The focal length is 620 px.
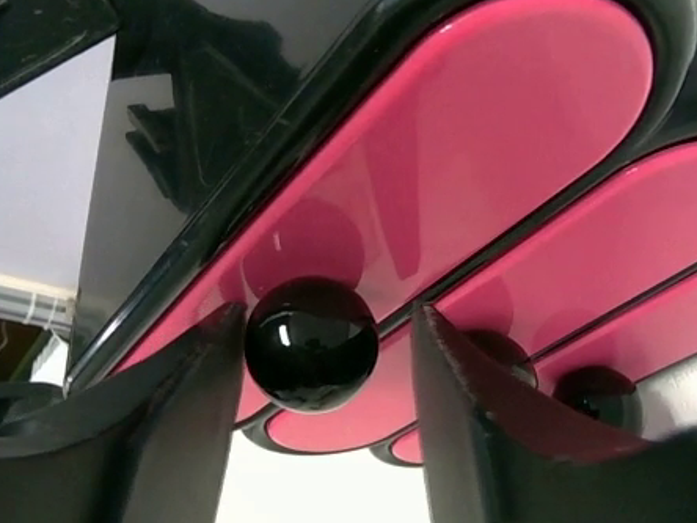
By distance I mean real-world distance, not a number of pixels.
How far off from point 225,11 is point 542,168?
0.285 feet

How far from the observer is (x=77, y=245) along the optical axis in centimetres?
75.6

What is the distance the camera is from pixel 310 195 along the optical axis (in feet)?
0.376

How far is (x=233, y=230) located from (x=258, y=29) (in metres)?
0.044

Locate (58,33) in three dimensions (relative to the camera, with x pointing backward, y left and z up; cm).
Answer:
(-20.1, 9.6, 7.5)

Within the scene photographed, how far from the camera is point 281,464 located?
1.322 ft

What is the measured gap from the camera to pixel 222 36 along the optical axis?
5.75 inches

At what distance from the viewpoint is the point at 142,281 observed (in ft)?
0.458

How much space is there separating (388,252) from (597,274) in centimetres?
5.8

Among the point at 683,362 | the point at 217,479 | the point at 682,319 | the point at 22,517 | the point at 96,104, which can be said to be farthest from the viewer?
the point at 96,104

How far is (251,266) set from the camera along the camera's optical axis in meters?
0.129

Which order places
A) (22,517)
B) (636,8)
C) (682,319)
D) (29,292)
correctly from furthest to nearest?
(29,292) > (682,319) > (636,8) > (22,517)

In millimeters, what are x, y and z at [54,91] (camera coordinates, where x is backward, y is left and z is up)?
(-580, 280, 162)

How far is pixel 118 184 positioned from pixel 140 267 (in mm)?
52

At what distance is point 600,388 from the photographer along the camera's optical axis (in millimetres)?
198

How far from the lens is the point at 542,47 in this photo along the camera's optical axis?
0.095 m

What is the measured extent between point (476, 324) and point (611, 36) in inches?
3.47

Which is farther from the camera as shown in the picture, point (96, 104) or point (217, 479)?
point (96, 104)

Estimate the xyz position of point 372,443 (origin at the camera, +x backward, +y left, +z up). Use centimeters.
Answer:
(-23.8, -0.9, -7.0)

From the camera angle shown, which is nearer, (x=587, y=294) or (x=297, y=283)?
(x=297, y=283)

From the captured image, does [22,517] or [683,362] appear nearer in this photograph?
[22,517]

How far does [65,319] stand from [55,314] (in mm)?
13

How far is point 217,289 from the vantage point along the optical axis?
0.134 metres
